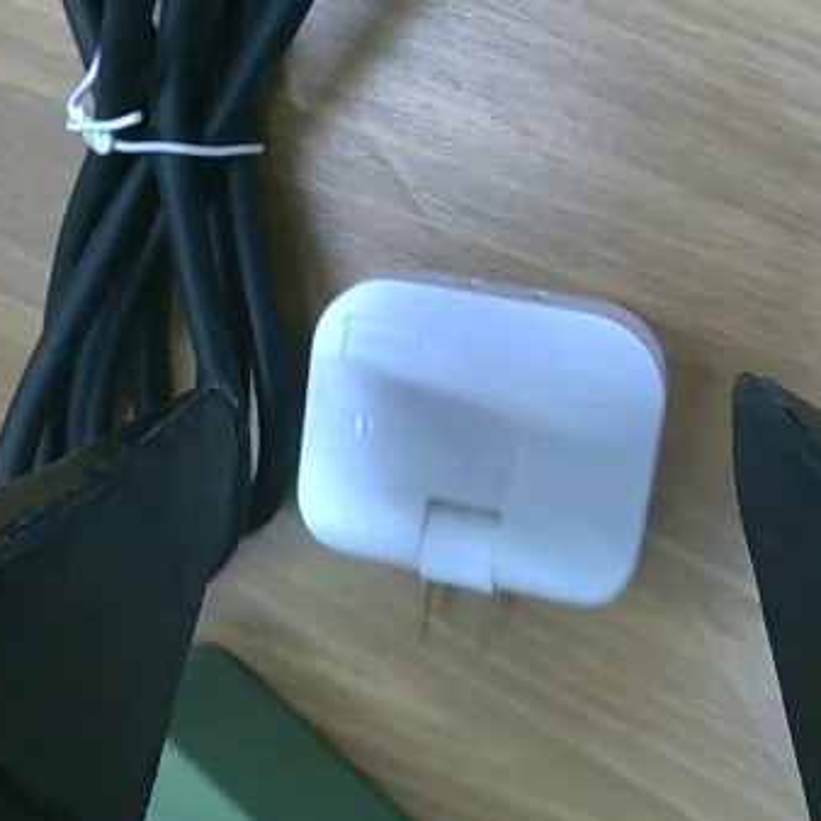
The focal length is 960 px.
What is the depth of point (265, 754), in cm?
19.2
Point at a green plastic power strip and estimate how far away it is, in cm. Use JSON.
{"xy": [253, 783], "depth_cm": 18.4}
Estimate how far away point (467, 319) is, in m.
0.17
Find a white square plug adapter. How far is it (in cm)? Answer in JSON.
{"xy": [479, 448], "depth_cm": 17.0}
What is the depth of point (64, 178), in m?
0.20
